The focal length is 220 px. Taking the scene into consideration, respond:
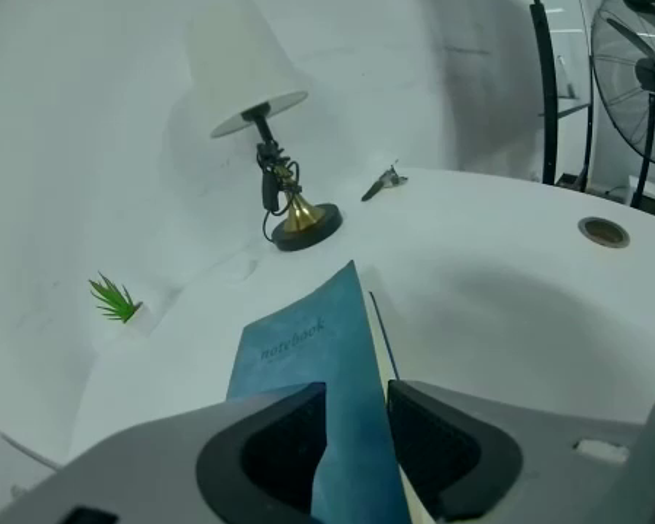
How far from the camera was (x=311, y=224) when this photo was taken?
1.240ft

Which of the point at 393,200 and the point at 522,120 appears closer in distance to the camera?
the point at 393,200

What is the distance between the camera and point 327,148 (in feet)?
1.55

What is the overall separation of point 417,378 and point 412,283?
3.91 inches

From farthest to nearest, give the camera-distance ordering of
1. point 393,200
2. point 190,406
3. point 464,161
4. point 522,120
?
1. point 522,120
2. point 464,161
3. point 393,200
4. point 190,406

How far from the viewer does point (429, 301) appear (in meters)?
0.18

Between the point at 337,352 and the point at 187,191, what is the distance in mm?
412

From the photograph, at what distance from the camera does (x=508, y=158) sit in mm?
828

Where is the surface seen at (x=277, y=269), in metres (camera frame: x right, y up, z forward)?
(-0.077, -0.011, 0.342)

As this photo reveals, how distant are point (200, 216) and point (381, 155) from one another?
0.45 meters

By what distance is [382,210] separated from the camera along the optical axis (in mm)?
368

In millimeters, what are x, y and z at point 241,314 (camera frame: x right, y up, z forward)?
(-115, -69, 284)

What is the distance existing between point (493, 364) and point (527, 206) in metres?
0.25

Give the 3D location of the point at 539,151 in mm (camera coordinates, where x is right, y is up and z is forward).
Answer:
(1399, 782, 990)

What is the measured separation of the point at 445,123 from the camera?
586 millimetres

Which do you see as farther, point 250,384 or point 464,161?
point 464,161

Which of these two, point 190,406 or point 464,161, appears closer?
point 190,406

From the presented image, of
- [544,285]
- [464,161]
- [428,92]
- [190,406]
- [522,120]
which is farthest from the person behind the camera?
[522,120]

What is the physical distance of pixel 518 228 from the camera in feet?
0.68

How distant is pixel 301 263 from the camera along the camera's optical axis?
330 millimetres

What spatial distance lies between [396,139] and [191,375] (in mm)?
659

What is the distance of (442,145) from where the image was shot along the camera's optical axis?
615 mm

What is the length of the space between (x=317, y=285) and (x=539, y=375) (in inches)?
9.31
